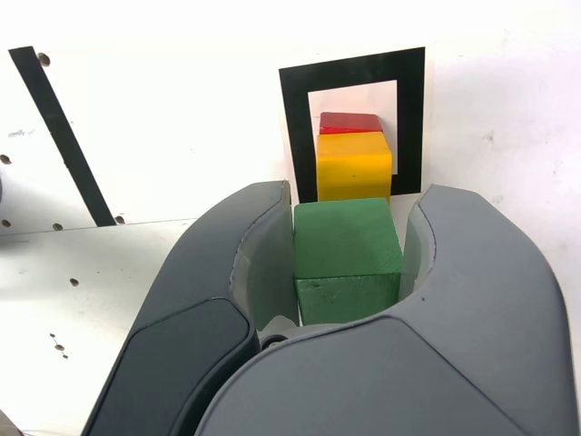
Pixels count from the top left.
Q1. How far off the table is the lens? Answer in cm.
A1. 26.2

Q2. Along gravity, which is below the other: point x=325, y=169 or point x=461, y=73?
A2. point x=461, y=73

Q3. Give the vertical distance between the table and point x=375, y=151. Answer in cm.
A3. 7.2

